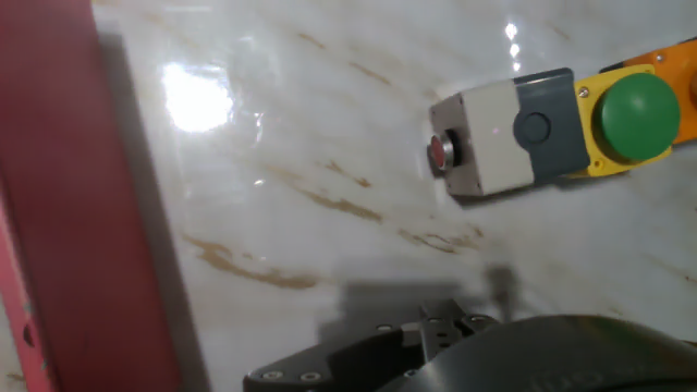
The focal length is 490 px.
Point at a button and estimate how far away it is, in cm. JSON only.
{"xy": [637, 108], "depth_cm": 34.3}
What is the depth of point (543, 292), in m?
0.431
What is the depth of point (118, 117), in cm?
36.8
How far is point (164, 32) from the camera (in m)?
0.371
